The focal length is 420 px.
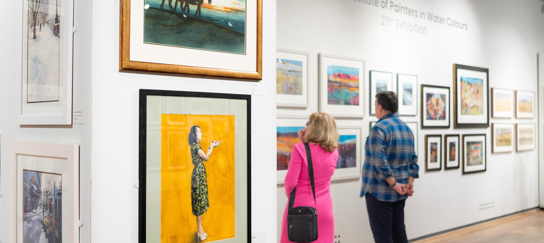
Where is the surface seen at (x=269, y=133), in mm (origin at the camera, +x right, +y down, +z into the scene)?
(-12, 49, 1644)

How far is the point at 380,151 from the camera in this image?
3502 millimetres

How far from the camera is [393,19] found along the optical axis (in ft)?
16.9

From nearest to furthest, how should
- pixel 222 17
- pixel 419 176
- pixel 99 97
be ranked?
pixel 99 97
pixel 222 17
pixel 419 176

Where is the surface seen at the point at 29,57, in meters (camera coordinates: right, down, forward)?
(-0.91, -0.24, 1.56)

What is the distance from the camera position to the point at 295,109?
13.4ft

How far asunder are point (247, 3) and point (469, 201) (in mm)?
5740

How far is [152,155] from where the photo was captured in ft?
4.43

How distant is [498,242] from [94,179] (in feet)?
18.2

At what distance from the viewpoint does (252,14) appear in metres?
1.59

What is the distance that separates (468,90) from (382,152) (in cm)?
339

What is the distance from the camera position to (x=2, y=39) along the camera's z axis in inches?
71.4

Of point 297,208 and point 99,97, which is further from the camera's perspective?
point 297,208

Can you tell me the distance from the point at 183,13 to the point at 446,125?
514 cm

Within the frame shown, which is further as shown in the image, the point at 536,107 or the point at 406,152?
the point at 536,107

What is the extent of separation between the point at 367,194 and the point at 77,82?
2.95m

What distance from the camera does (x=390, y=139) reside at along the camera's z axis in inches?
139

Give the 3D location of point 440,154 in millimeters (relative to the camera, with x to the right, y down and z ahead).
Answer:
(2301, 454, 5672)

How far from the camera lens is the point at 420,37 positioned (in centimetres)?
547

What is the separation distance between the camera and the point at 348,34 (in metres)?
4.61

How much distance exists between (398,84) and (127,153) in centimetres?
433

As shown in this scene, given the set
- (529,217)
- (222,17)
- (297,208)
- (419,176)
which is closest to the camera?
(222,17)

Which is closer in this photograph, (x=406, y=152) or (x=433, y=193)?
(x=406, y=152)
